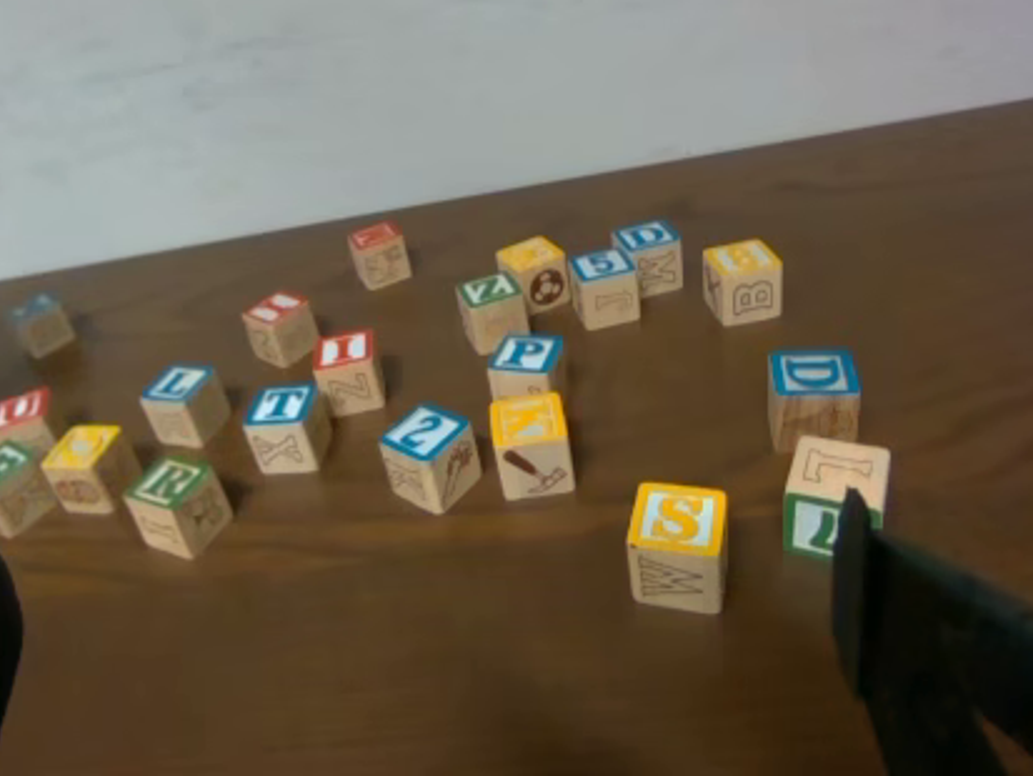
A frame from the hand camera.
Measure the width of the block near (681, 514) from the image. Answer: 1.2 inches
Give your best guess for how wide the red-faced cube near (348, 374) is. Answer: 1.3 inches
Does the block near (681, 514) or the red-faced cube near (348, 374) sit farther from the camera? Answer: the red-faced cube
